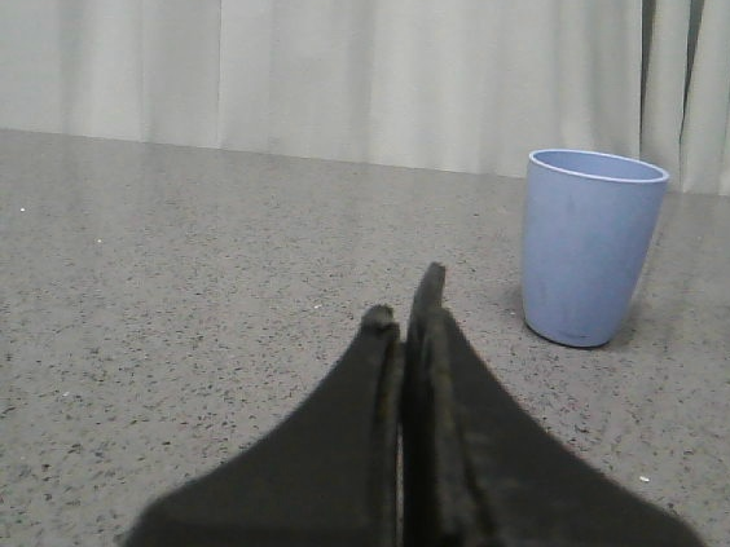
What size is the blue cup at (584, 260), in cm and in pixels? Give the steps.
Actual span ≈ 12.1 cm
Opposite edges: (571, 346), (601, 154)
Apparent span = √((601 − 571)² + (346 − 154)²) = 194 px
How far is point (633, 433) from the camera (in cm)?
29.8
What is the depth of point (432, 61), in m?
0.759
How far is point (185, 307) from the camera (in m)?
0.376
